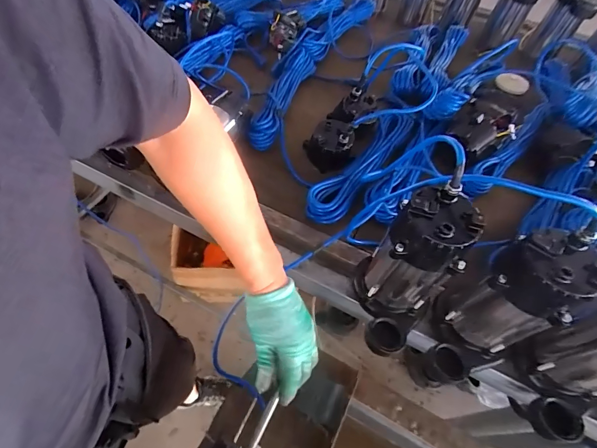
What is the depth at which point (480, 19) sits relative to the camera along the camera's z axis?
46.37 inches

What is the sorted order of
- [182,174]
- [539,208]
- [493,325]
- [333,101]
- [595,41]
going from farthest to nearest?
[595,41], [333,101], [539,208], [493,325], [182,174]

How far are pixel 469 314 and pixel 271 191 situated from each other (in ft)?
1.332

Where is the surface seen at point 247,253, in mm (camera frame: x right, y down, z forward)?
(-63, 35, 428)

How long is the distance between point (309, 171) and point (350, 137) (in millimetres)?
114

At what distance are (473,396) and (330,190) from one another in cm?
99.4

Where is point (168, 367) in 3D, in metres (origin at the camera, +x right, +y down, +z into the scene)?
(-0.244, 0.267, 0.648)

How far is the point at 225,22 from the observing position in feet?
3.338

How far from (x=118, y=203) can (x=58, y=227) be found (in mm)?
1248

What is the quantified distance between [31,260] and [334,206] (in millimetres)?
532

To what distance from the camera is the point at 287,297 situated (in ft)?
1.514

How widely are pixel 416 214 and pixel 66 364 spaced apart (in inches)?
15.32

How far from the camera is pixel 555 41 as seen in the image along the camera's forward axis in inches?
40.78

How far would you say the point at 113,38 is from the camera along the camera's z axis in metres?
0.250

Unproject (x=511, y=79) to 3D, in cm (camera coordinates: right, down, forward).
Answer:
(53.0, -36.5, 97.1)

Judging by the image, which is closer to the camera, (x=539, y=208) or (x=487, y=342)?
(x=487, y=342)

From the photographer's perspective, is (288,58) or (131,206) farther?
(131,206)

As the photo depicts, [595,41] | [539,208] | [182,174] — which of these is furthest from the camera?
[595,41]

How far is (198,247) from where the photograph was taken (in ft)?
4.645

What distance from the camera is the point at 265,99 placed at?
86.1 centimetres

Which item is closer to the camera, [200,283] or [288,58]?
[288,58]

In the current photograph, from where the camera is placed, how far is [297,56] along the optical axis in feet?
3.077

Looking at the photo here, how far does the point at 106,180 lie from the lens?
708 millimetres
